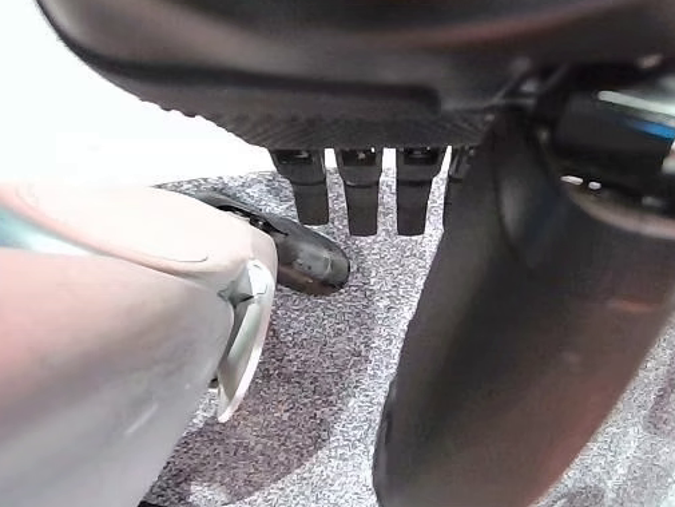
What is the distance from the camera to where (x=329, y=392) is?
1.544ft

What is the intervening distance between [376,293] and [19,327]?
395mm

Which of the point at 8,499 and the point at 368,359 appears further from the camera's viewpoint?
the point at 368,359

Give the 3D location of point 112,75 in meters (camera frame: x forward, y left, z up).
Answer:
(0.064, 0.033, 0.026)

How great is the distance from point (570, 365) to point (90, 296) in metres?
0.117

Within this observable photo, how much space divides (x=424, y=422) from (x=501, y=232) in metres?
0.043

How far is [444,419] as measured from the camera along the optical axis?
7.4cm

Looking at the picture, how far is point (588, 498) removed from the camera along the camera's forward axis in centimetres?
50.2

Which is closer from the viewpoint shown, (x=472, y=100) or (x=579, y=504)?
(x=472, y=100)

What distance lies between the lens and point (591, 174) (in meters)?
0.053

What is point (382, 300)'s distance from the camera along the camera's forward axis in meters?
0.474

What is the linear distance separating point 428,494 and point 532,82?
83 mm

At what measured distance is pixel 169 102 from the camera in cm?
7.0

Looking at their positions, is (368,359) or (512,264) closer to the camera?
(512,264)

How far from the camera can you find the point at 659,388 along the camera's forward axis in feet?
1.682

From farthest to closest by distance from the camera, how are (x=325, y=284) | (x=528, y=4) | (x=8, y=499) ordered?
(x=325, y=284) > (x=8, y=499) > (x=528, y=4)

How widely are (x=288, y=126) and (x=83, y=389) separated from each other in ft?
0.266

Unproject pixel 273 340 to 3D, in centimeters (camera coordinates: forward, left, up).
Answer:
(46.2, 7.0, -9.7)

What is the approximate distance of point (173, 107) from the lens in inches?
2.82

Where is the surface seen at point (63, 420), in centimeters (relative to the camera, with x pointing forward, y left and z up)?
(9.8, 6.2, -3.8)

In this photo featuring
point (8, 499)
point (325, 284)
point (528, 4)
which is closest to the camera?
point (528, 4)

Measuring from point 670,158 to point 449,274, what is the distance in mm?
35

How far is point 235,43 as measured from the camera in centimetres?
5.5
